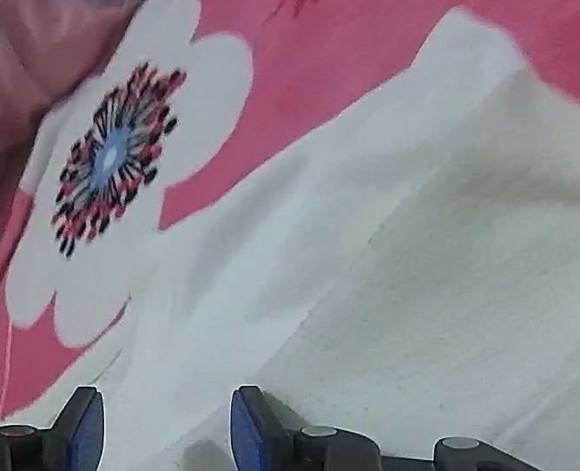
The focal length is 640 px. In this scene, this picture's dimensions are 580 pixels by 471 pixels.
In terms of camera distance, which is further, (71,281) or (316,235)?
(71,281)

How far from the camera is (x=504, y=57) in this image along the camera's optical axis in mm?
179

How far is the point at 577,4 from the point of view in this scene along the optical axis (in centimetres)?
18.5

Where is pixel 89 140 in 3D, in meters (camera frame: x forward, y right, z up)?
(0.418, -0.133, 0.065)

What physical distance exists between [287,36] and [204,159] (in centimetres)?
7.3

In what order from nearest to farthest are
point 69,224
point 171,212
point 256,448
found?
1. point 256,448
2. point 171,212
3. point 69,224

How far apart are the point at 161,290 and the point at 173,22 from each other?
0.225 m

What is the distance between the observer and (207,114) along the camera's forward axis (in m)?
0.324

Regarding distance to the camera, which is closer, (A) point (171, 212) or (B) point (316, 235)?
(B) point (316, 235)

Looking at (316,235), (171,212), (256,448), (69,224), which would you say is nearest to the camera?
(256,448)

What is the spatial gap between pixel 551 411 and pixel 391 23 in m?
0.176

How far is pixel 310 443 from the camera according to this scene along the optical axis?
101 millimetres

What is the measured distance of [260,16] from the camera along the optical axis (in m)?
0.335

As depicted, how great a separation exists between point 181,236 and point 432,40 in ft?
0.397

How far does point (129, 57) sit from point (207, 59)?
0.320 feet

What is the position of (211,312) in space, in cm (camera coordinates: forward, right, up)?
(22.4, -2.7, -2.7)

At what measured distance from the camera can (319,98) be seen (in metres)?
0.265

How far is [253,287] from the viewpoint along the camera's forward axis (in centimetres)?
21.4

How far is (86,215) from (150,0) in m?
0.168

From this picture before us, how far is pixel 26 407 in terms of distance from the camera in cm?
31.1

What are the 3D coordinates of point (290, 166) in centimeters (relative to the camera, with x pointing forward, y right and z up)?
(22.5, 0.0, 2.4)

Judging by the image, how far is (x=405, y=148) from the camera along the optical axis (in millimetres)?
192
